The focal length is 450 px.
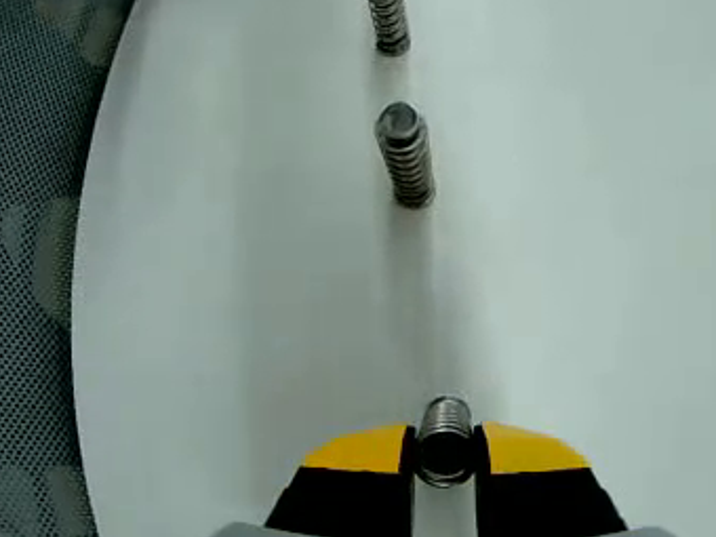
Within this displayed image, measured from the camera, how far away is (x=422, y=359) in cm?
16.6

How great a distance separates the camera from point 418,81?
189 mm

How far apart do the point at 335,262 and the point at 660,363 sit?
0.138m

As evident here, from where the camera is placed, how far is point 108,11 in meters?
0.250

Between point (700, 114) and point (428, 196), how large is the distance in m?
0.142

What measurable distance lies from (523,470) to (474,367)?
0.077m

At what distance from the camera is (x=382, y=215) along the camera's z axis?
0.590 ft

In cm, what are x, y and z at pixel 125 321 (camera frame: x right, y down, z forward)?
(-11.5, 2.8, 19.6)

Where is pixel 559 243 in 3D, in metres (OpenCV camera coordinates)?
(0.079, -0.009, 0.163)

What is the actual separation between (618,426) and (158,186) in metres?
0.232

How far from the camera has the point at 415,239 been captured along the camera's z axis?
0.574 feet

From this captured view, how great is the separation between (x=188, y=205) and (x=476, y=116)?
0.139m

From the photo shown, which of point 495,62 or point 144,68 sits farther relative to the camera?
point 144,68

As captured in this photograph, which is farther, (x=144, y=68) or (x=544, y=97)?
(x=144, y=68)

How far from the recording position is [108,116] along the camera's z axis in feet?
0.743

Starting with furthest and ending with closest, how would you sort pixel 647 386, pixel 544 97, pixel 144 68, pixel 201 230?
pixel 144 68, pixel 201 230, pixel 544 97, pixel 647 386

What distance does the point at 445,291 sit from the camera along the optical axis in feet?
0.553

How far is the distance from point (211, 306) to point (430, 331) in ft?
0.309

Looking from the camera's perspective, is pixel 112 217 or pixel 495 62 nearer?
pixel 495 62

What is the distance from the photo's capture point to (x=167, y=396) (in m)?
0.184

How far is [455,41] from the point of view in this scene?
0.623 feet

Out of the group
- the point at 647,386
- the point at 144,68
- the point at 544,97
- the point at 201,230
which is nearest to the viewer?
the point at 647,386

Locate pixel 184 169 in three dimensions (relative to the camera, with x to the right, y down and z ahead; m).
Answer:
(-0.088, -0.046, 0.205)
